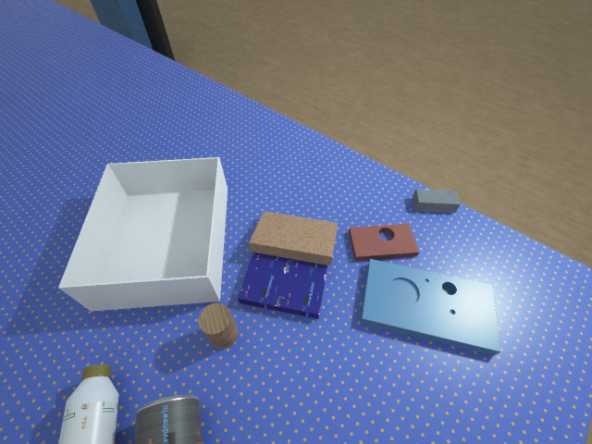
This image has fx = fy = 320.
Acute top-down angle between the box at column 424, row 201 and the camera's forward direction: 86 degrees
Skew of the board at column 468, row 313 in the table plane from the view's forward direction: 75 degrees
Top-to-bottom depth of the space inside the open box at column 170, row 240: 7.7 centimetres
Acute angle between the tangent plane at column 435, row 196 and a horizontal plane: 0 degrees
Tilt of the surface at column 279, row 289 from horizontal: 0 degrees
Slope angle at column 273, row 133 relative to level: 0 degrees
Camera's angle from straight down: 37 degrees
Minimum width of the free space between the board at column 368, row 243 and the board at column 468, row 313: 0.8 centimetres
